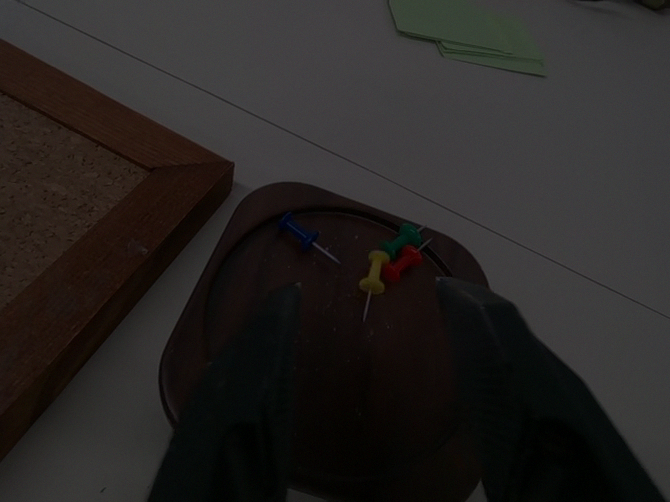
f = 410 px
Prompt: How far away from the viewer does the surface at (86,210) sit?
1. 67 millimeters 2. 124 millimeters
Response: 2.

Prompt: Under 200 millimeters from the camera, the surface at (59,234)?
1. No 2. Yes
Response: 2.

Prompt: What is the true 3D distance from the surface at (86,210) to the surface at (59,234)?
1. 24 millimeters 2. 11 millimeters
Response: 2.

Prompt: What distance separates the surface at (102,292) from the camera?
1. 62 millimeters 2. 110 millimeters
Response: 2.

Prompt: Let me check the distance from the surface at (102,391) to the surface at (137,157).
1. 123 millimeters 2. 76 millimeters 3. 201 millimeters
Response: 2.

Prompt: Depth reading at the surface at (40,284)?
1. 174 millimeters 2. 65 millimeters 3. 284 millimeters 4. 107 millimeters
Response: 4.

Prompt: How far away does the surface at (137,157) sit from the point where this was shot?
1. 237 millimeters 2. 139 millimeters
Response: 2.

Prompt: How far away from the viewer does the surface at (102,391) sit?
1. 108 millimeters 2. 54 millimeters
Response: 1.

